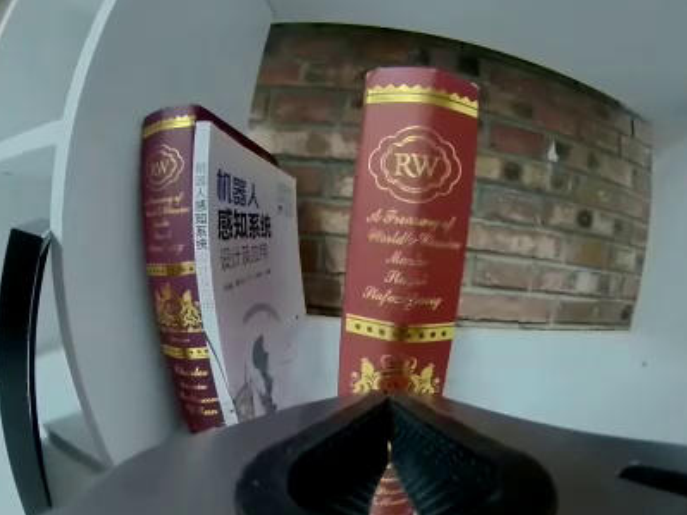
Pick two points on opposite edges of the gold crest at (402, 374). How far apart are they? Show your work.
Real size: about 4.0 cm
Edge pixels: (352, 372), (434, 376)
Size in the image = sqrt((434 - 352)^2 + (376 - 372)^2) = 82 px
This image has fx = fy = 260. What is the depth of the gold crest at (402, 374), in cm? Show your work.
Depth = focal length * real size / size in the image = 260 * 4.0 / 82 = 12.7 cm
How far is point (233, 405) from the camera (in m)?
0.150
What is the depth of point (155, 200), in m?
0.136
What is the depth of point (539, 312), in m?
0.440
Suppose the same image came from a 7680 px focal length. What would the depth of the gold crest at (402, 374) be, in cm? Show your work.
Depth = focal length * real size / size in the image = 7680 * 4.0 / 82 = 374.6 cm
